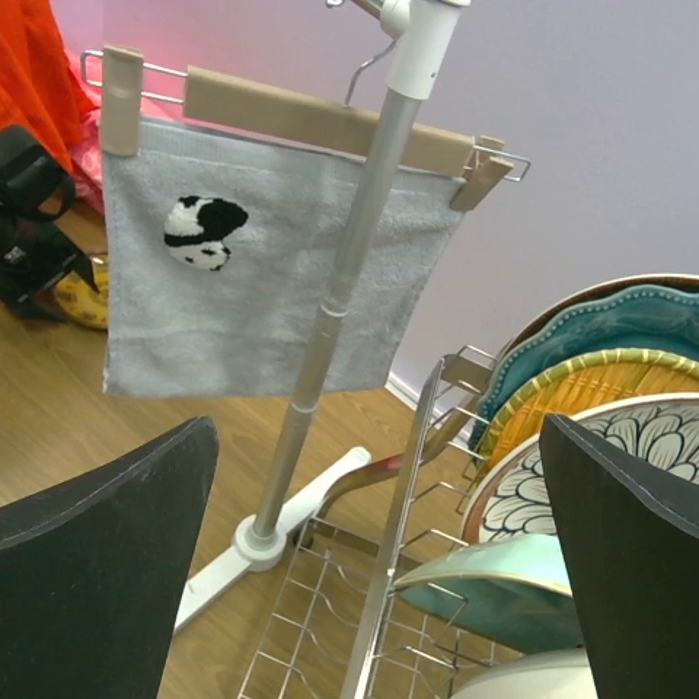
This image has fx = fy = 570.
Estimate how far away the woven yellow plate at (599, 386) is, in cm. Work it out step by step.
Physical span ≈ 13.1 cm
Opposite edges: (485, 433), (697, 361)
Span in the image = sqrt((697 - 485)^2 + (433 - 361)^2) = 224 px
Distance = focal length * physical span / span in the image = 570 * 13.1 / 224 = 33.3 cm
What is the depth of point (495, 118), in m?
0.650
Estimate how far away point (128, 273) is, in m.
0.393
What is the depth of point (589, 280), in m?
0.683
